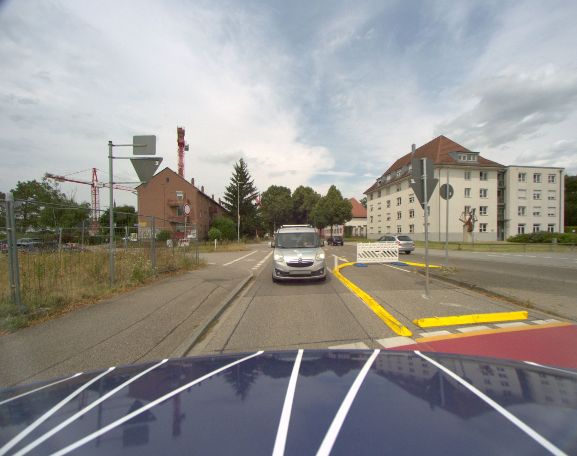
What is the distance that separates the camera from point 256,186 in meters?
50.9

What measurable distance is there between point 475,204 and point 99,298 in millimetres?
43788

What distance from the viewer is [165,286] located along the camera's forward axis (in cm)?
693

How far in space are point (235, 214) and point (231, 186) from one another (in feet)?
27.9

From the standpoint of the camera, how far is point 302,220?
72.9 m

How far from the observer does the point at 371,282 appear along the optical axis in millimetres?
7155

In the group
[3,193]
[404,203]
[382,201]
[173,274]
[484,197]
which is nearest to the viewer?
[173,274]

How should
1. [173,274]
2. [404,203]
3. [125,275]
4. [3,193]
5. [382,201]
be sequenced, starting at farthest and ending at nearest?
[3,193] → [382,201] → [404,203] → [173,274] → [125,275]

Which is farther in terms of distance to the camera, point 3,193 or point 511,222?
point 3,193

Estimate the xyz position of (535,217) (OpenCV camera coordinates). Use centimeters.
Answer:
(4024, -166, 3448)

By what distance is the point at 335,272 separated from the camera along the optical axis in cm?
902

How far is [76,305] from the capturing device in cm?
472

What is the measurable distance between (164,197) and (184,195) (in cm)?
320

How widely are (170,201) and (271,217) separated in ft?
90.7

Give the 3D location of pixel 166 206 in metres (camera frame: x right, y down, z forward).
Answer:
(-20.60, -3.59, 40.01)

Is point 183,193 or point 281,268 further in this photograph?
point 183,193

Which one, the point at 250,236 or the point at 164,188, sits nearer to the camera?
the point at 164,188

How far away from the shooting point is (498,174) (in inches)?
1334

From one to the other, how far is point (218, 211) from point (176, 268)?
149 feet

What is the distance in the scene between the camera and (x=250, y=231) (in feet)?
167

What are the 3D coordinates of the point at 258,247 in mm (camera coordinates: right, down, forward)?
(-3573, 2355, 27531)

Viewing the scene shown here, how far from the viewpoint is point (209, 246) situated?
26183mm

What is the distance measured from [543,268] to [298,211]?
62711 millimetres
